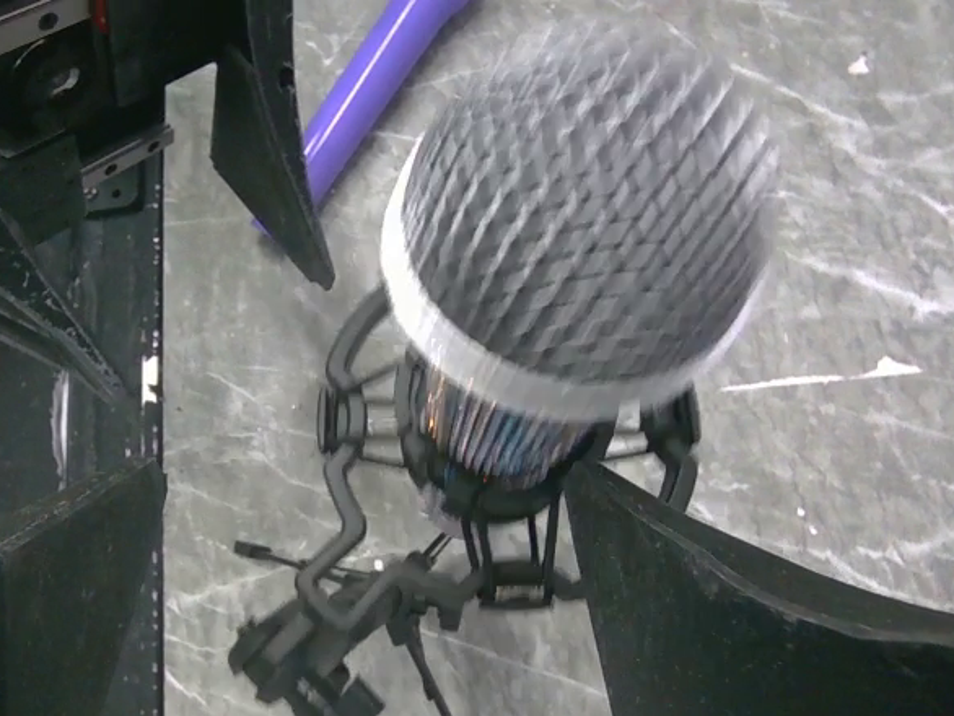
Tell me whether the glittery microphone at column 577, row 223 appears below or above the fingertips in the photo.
above
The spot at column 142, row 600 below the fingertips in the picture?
yes
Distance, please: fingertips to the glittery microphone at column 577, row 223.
0.078 m
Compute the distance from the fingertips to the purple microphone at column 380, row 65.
0.350 m
